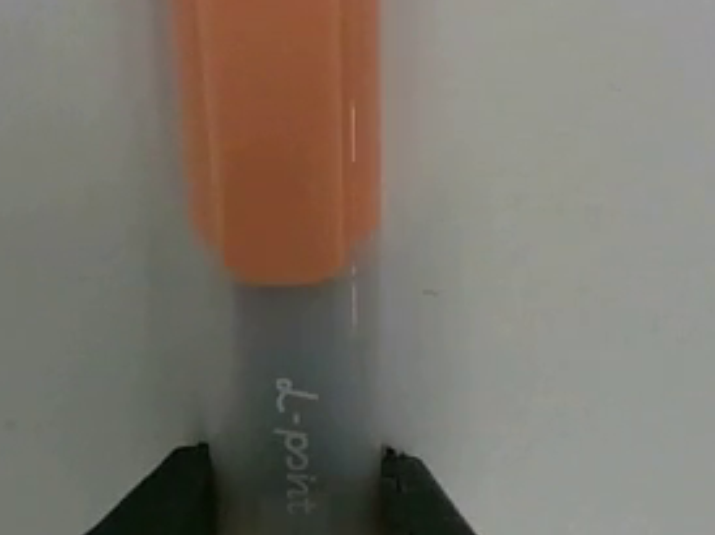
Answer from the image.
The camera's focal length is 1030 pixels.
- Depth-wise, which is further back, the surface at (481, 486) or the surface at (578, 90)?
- The surface at (481, 486).
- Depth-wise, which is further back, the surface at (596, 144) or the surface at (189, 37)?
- The surface at (596, 144).
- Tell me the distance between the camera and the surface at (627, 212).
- 13.4 centimetres.
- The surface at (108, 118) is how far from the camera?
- 12.8 centimetres.
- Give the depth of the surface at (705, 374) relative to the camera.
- 14.3 centimetres.
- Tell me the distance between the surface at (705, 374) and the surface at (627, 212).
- 2.8 centimetres.
